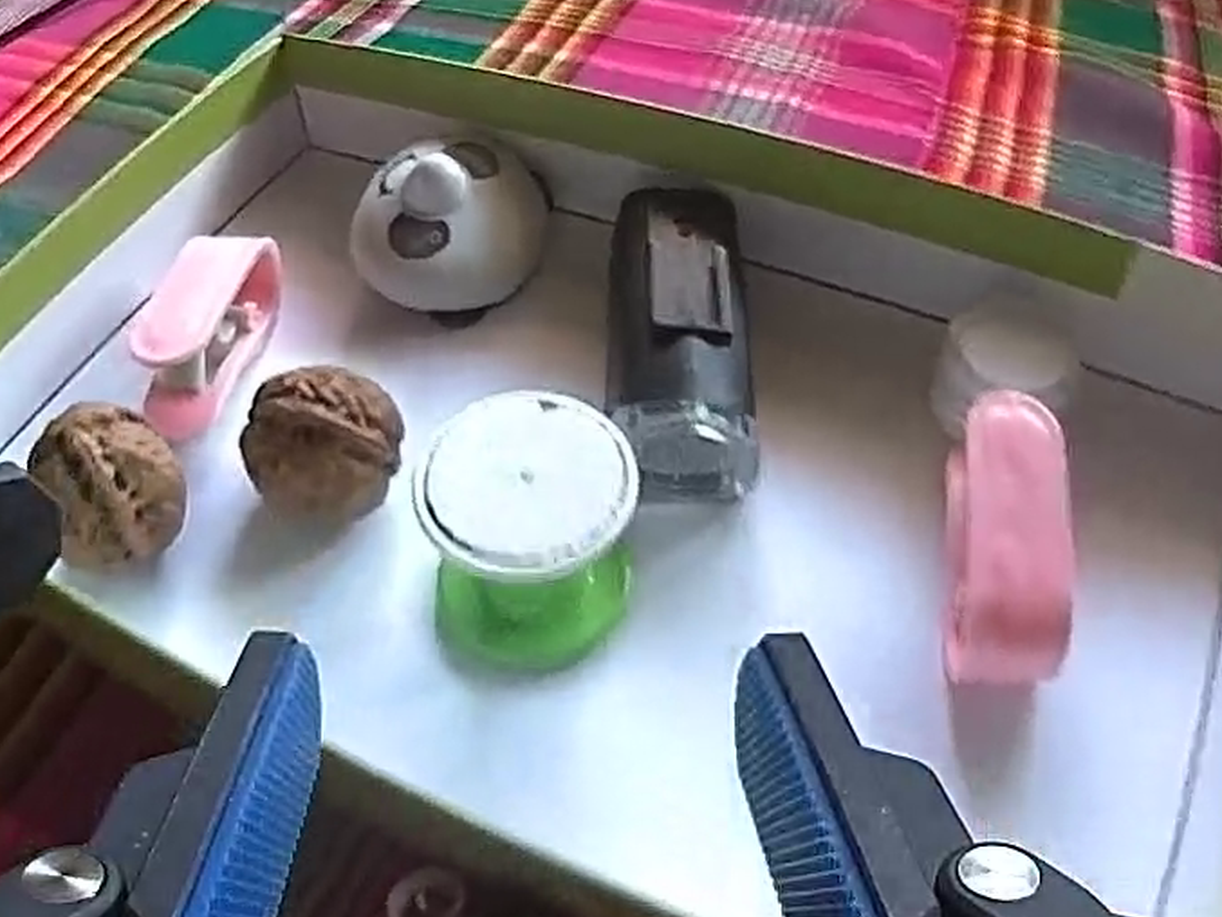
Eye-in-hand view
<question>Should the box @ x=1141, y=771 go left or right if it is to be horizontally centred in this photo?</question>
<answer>left</answer>
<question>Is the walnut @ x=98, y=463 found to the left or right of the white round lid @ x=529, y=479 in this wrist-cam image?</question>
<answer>left</answer>
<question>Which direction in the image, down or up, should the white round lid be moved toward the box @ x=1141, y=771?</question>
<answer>down</answer>
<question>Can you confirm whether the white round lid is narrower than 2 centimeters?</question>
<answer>no</answer>
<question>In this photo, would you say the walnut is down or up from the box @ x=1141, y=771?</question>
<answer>up</answer>
